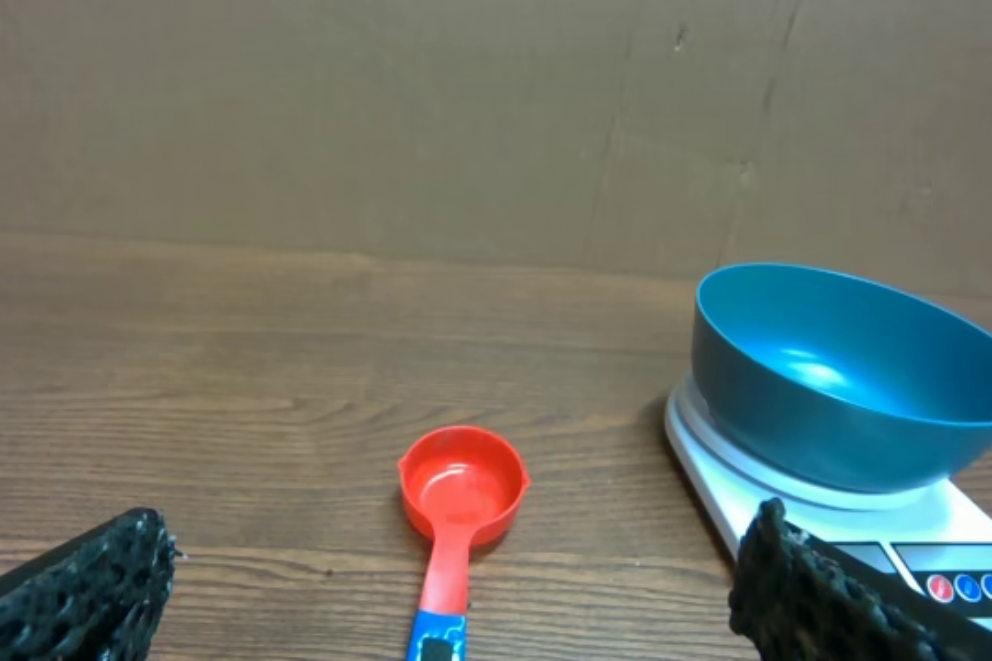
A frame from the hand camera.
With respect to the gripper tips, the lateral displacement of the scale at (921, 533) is 239 mm to the right.
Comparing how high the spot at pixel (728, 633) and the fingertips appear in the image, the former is lower.
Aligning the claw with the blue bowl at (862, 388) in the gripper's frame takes 259 mm to the right and 130 mm down.
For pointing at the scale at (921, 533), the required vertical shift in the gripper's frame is down.
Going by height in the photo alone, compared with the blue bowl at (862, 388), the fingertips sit lower.
